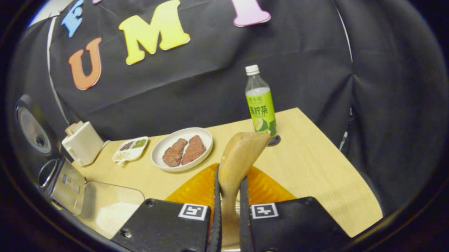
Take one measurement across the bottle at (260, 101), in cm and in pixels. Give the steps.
Actual span ≈ 6.2 cm
Edges: (248, 105), (272, 98)
Span in the image = √((272 - 248)² + (105 - 98)²) = 25 px
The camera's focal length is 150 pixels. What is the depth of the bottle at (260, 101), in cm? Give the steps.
Depth = focal length · actual span / span in the image = 150 · 6.2 / 25 = 37.2 cm
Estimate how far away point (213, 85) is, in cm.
66.6
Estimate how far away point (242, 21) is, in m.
0.549
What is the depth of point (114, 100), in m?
0.653
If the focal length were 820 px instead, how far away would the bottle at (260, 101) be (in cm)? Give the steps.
Depth = focal length · actual span / span in the image = 820 · 6.2 / 25 = 203.4 cm
